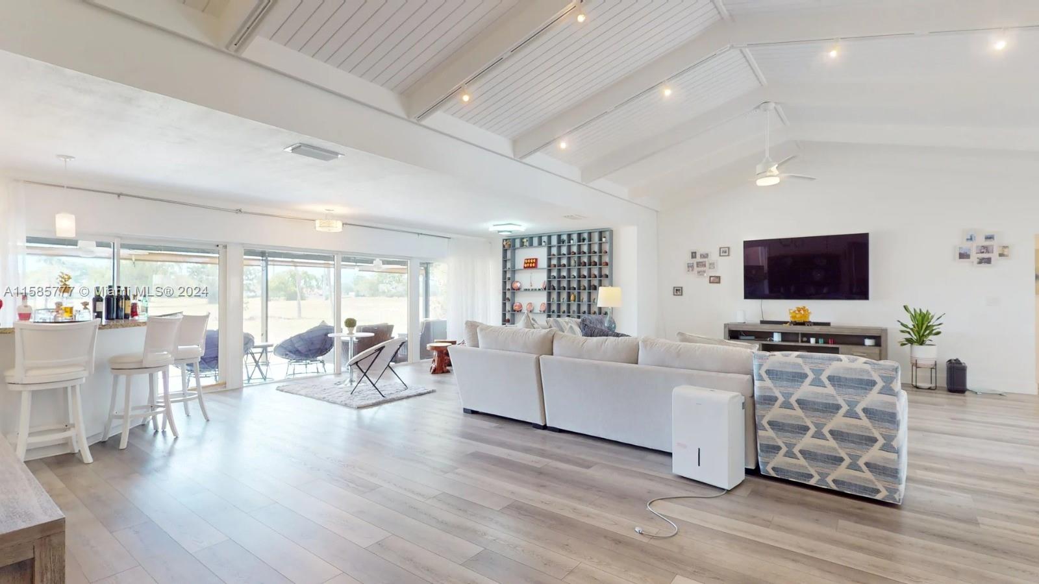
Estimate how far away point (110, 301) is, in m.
4.402
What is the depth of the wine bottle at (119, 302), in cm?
446.9
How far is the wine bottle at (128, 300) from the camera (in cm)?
453.1
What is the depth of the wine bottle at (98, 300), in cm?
435.2
